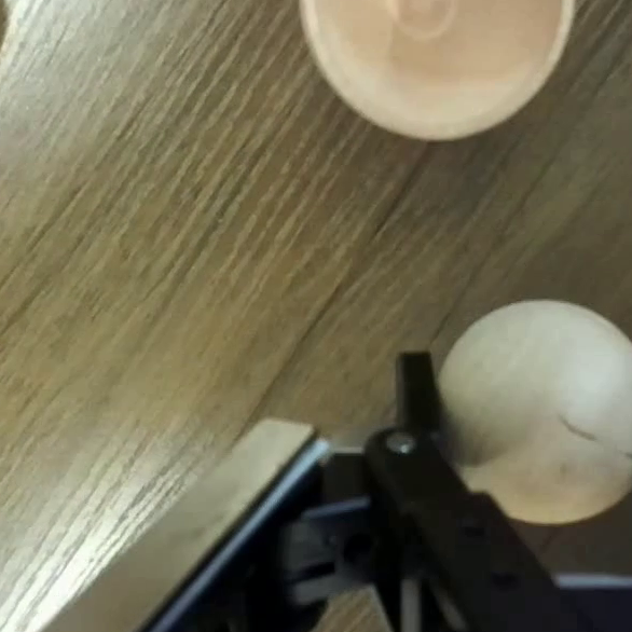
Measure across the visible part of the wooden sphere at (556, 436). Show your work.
Physical size ≈ 4.2 cm
Endpoints: (531, 300), (573, 523)
Size in the image = sqrt((573 - 531)^2 + (523 - 300)^2) = 227 px
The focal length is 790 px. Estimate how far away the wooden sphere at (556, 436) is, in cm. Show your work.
Depth = focal length * physical size / size in the image = 790 * 4.2 / 227 = 14.6 cm
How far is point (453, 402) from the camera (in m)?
0.146
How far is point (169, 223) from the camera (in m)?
0.201
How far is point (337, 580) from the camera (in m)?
0.119
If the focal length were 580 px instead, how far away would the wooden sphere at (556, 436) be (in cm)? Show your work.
Depth = focal length * physical size / size in the image = 580 * 4.2 / 227 = 10.7 cm
